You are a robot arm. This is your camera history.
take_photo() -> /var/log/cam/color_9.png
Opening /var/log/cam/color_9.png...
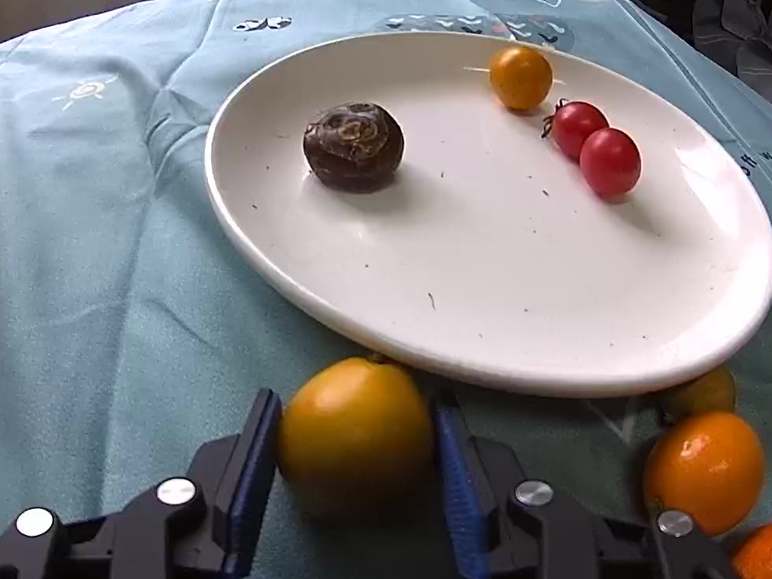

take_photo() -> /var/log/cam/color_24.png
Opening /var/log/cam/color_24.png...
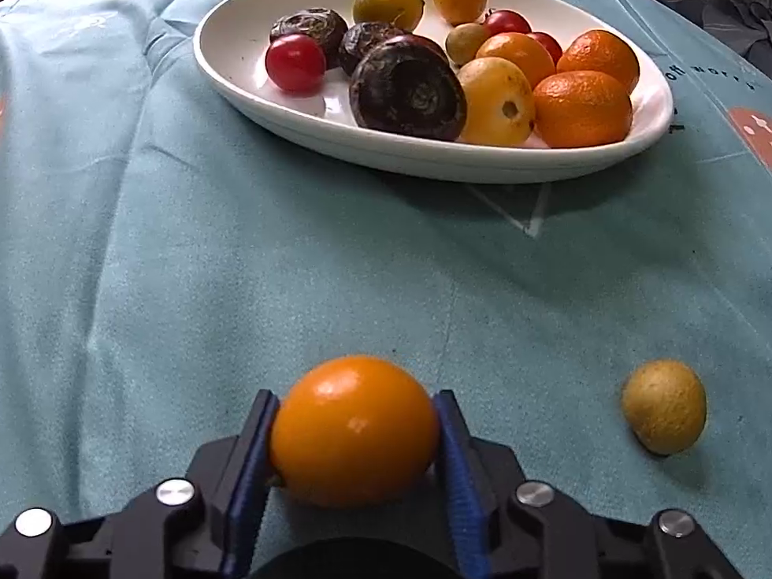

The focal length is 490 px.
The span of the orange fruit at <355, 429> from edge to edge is 4 cm.
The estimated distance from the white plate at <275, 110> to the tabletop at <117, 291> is 8 cm.
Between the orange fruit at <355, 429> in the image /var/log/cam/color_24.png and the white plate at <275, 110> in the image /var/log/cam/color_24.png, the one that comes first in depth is the orange fruit.
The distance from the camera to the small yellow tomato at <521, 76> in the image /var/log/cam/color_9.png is 24 cm.
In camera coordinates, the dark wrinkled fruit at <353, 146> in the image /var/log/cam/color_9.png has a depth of 19 cm.
